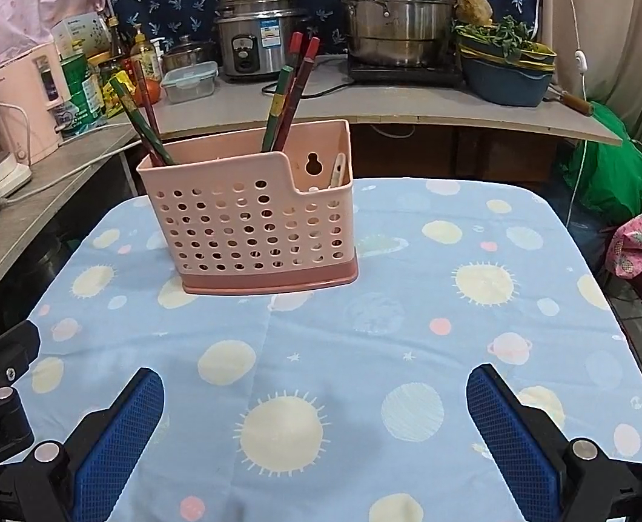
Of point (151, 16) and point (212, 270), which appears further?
point (151, 16)

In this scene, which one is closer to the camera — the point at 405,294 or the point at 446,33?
the point at 405,294

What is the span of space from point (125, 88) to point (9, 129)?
542mm

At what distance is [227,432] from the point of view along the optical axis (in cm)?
25.7

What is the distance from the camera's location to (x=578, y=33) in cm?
76.6

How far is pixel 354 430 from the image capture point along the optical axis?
0.251 meters

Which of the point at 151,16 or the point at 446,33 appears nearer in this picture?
the point at 446,33

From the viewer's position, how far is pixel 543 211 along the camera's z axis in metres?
0.448

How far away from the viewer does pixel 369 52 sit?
0.794m

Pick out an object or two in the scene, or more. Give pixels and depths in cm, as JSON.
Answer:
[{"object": "pale utensil handle", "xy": [338, 173], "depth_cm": 34.6}, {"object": "pink perforated utensil basket", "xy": [253, 224], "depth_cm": 32.1}, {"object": "blue planet-print cloth", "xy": [374, 345], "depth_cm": 30.7}]

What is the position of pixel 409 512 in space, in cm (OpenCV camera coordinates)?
(5.8, 16.3, 20.0)

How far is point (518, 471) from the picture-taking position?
0.071m

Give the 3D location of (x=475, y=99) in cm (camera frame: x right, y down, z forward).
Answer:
(35.1, -36.7, 74.4)

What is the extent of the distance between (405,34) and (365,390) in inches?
30.71

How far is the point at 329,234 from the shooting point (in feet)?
1.101

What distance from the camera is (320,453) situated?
0.787ft

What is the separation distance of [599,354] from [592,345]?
12 mm

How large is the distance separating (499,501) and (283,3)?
1.042 meters
